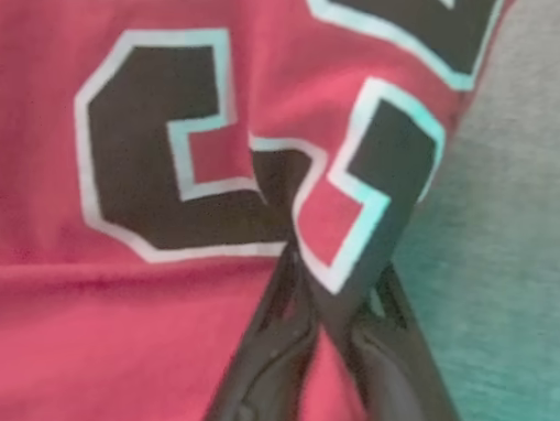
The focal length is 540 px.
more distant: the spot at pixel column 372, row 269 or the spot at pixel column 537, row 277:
the spot at pixel column 537, row 277
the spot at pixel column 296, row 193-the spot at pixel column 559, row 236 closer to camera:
the spot at pixel column 296, row 193
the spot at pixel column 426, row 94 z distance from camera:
81 mm
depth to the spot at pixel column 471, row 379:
104 mm
